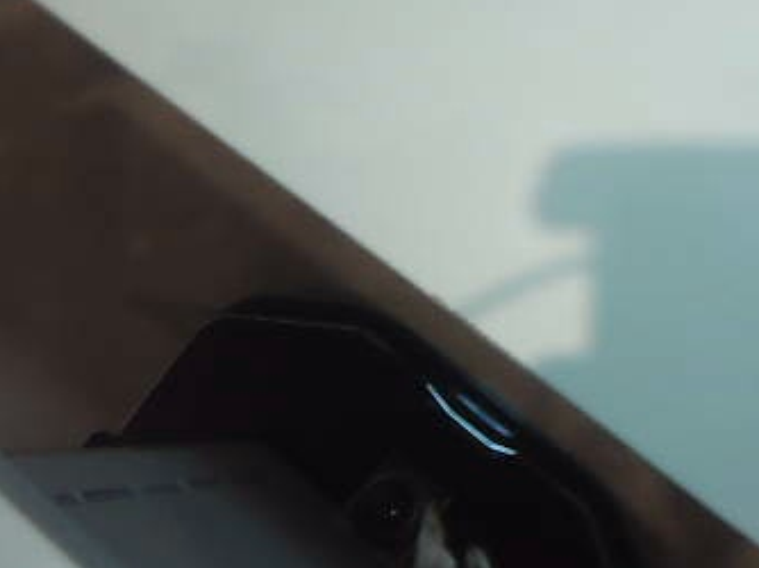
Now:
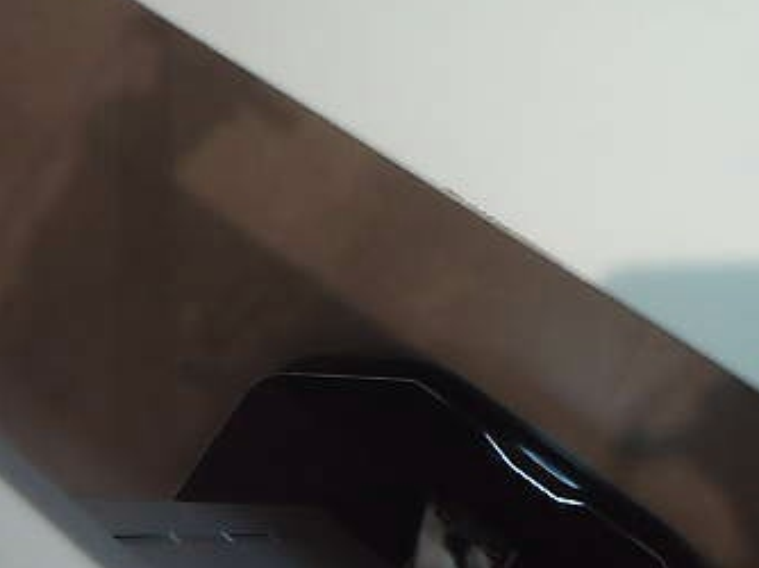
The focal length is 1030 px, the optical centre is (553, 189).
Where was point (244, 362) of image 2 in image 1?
[193, 295]
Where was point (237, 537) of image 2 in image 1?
[192, 484]
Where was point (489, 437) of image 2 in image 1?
[431, 386]
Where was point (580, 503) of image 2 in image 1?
[512, 451]
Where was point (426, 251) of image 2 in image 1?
hidden
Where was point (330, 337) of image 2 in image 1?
[279, 277]
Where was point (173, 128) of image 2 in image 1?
hidden
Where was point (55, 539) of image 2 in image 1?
out of view
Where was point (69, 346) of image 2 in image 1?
[18, 268]
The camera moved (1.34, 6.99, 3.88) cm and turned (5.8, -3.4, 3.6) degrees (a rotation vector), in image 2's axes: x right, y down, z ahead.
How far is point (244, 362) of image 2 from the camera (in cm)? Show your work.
In image 1: (193, 295)
Lens distortion: small
With the camera's turn undone = (193, 295) rotated by (-5.8, 3.4, -3.6) degrees = (265, 419)
Parallax in y = 419 - 362 = 57 px
Pixels from centre = 419 - 189 = 230 px
Depth = (focal length * move down - pixels from centre * move ahead) / parallax = (1030 * 6.99 - 230 * 3.88) / 57 = (7199.7 - 892.4) / 57 = 6307.3 / 57 = 110.7 cm
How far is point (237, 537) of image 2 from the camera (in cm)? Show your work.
In image 1: (192, 484)
Lens distortion: small
With the camera's turn undone = (192, 484) rotated by (-5.8, 3.4, -3.6) degrees = (270, 615)
Parallax in y = 615 - 537 = 78 px
Pixels from centre = 615 - 189 = 426 px
Depth = (focal length * move down - pixels from centre * move ahead) / parallax = (1030 * 6.99 - 426 * 3.88) / 78 = (7199.7 - 1652.88) / 78 = 5546.82 / 78 = 71.1 cm
